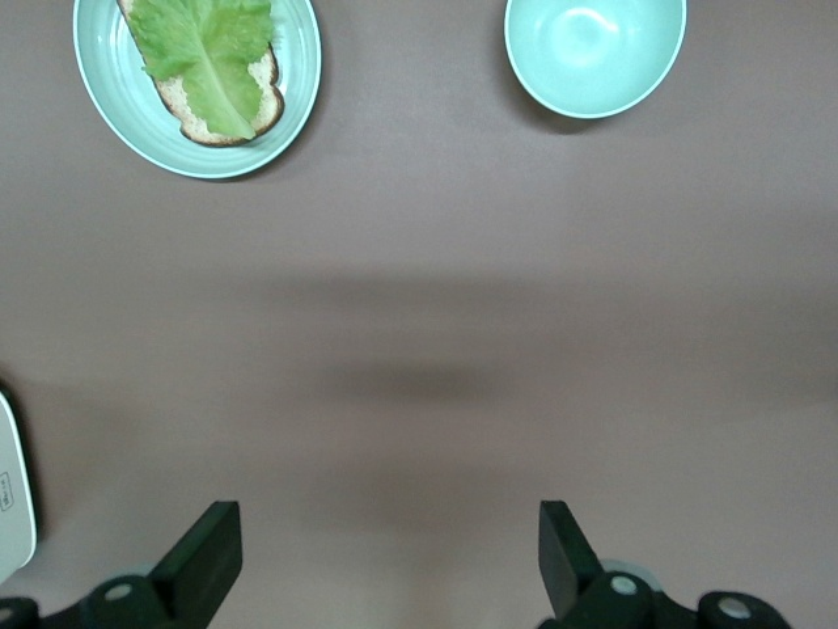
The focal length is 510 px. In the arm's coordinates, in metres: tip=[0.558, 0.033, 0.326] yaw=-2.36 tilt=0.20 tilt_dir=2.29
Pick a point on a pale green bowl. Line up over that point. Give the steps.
Pale green bowl: pixel (589, 58)
Going straight down, the gripper lands at: (415, 287)
Gap right in the picture ~ 0.149 m
Gap up in the picture ~ 0.196 m
Picture right, in the arm's axes = (cos(yaw), sin(yaw)) = (cos(-2.36), sin(-2.36)) = (-0.710, -0.704)
Picture up, in the arm's axes = (-sin(yaw), cos(yaw)) = (0.704, -0.710)
Move = gap right * picture right + gap up * picture up = 0.149 * (-0.710, -0.704) + 0.196 * (0.704, -0.710) = (0.032, -0.244) m
New position = tip + move = (0.558, 0.033) + (0.032, -0.244) = (0.590, -0.211) m
Length of the move = sqrt(0.032**2 + (-0.244)**2) = 0.246 m
Lined up before moving (within 0.02 m)? 0.246 >= 0.02, so no
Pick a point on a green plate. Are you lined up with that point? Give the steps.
Green plate: pixel (123, 92)
Going straight down, the gripper lands at: (415, 287)
Gap right in the picture ~ -0.244 m
Gap up in the picture ~ 0.176 m
Picture right, in the arm's axes = (cos(yaw), sin(yaw)) = (cos(-2.36), sin(-2.36)) = (-0.710, -0.704)
Picture up, in the arm's axes = (-sin(yaw), cos(yaw)) = (0.704, -0.710)
Move = gap right * picture right + gap up * picture up = -0.244 * (-0.710, -0.704) + 0.176 * (0.704, -0.710) = (0.297, 0.047) m
New position = tip + move = (0.558, 0.033) + (0.297, 0.047) = (0.855, 0.080) m
Length of the move = sqrt(0.297**2 + 0.047**2) = 0.301 m
Lined up (within 0.02 m)? 0.301 >= 0.02, so no
